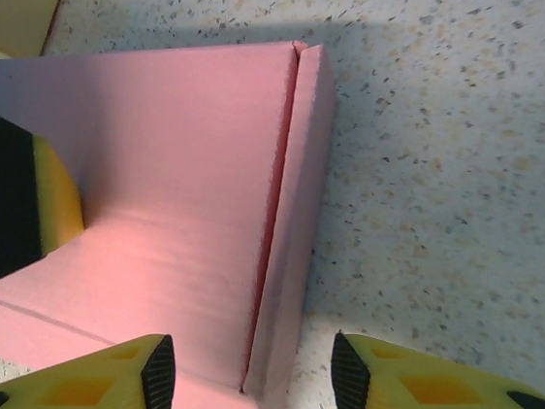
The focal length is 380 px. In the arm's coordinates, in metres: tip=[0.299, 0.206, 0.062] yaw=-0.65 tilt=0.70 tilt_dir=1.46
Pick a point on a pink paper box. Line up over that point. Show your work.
Pink paper box: pixel (193, 150)
Where the gripper would land: (277, 338)
Error right in the picture ≈ -0.024 m
Error up in the picture ≈ 0.057 m
Picture right, in the arm's axes = (cos(yaw), sin(yaw)) = (cos(-0.65), sin(-0.65)) = (0.796, -0.605)
Picture up, in the arm's axes = (-sin(yaw), cos(yaw)) = (0.605, 0.796)
Move = error right × picture right + error up × picture up = -0.024 × (0.796, -0.605) + 0.057 × (0.605, 0.796) = (0.015, 0.060) m
Target = tip + move = (0.299, 0.206) + (0.015, 0.060) = (0.314, 0.266) m
Distance to move = √(0.015² + 0.060²) = 0.062 m
Lined up already (within 0.02 m)? 0.062 ≥ 0.02, so no
